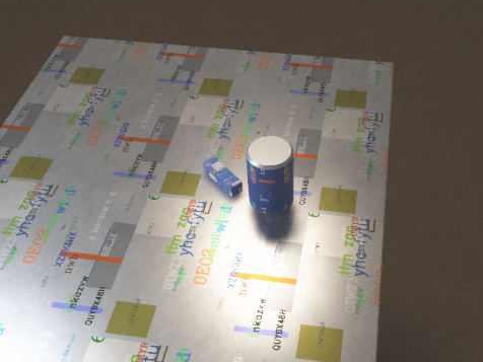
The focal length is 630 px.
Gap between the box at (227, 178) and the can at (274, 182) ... 1.4 cm
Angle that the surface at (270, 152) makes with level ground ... 0°
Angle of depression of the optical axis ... 46°
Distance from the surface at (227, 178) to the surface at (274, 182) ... 11.3 cm
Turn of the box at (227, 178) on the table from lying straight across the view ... 53°
